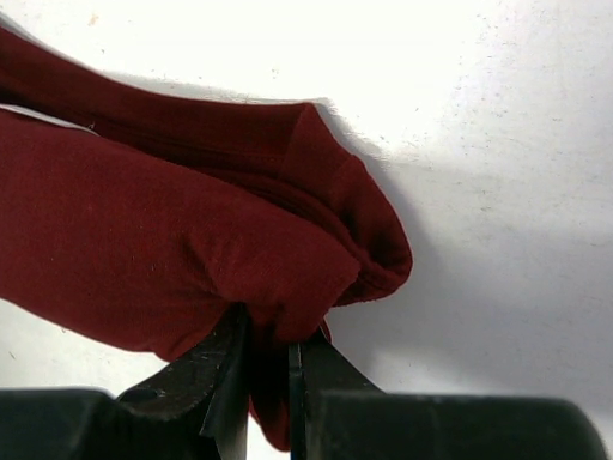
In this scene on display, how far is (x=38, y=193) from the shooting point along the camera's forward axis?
0.149m

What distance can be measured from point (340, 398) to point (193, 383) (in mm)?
53

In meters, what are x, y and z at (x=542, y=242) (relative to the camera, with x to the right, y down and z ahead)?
(0.062, 0.003, 0.124)

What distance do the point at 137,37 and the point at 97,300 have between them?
8.7 centimetres

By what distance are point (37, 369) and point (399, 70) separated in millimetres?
234

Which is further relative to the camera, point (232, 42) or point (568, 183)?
point (232, 42)

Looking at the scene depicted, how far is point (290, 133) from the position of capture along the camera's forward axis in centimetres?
13.9

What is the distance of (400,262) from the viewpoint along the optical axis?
0.136 m

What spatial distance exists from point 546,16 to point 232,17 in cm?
8.2

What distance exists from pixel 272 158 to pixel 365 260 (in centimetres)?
4.2

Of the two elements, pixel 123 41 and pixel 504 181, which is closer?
pixel 504 181

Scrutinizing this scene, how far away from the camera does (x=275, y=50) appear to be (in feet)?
0.445

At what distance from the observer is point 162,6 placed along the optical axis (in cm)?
14.5

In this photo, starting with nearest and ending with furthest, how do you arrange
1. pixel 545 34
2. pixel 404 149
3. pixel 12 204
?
pixel 545 34 < pixel 404 149 < pixel 12 204

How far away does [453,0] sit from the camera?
0.377ft

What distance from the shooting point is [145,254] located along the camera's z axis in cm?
14.0

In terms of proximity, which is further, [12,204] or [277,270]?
[12,204]

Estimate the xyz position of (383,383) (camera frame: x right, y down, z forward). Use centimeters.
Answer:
(2.6, 5.2, 15.7)

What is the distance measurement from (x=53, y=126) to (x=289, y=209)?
3.56 inches

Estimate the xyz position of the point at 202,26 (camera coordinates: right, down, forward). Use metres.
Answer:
(-0.031, -0.061, 0.142)

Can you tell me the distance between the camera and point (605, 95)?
0.358ft

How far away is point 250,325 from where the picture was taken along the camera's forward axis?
0.118m

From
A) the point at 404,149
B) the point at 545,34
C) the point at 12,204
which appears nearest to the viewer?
the point at 545,34
